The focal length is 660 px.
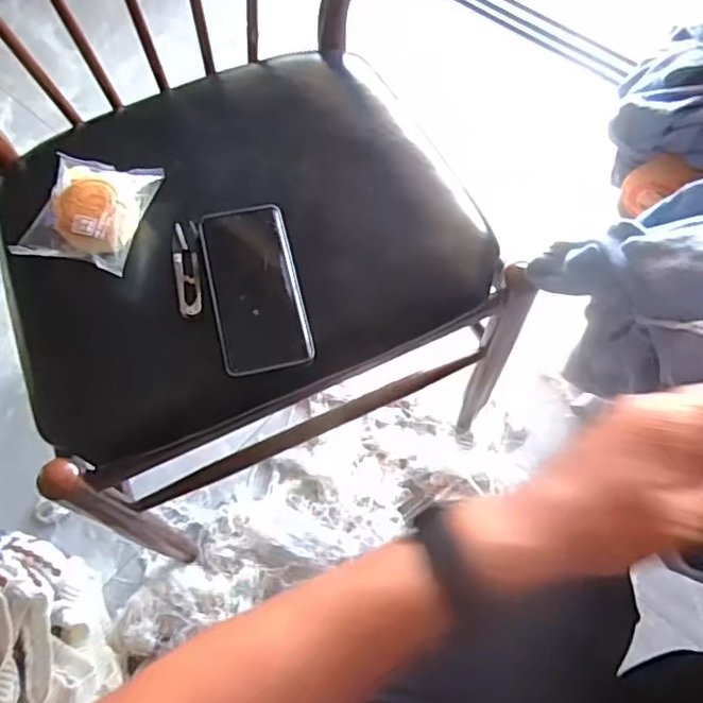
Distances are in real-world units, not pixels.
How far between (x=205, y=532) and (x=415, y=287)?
49.6 cm

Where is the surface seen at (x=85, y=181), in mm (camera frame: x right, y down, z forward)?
(-236, -151, 581)

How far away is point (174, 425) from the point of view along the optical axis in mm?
599

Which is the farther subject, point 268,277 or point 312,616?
point 268,277

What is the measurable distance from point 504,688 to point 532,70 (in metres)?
0.999

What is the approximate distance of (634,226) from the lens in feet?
1.496

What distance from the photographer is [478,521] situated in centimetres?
29.5

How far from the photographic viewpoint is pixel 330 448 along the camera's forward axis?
93.4cm

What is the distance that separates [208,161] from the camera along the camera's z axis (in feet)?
2.059

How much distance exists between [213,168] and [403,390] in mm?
300

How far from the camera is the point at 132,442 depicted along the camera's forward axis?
0.591m

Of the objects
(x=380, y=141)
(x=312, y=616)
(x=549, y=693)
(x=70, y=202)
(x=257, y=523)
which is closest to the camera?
(x=312, y=616)

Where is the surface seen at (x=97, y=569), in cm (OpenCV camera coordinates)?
(-34.3, 29.4, 88.3)

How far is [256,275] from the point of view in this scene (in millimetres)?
575

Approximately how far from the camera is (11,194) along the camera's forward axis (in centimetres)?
66.5

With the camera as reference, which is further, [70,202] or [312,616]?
[70,202]

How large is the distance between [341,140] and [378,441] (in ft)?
1.484

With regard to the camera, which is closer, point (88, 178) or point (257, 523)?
point (88, 178)

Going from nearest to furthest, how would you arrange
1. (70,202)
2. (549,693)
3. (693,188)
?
(693,188) < (549,693) < (70,202)

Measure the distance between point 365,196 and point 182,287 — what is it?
0.188 m

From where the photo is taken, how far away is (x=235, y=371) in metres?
0.539

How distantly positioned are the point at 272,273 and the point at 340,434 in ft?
1.369

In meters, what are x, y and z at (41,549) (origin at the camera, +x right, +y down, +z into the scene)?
(-0.406, 0.260, 0.860)
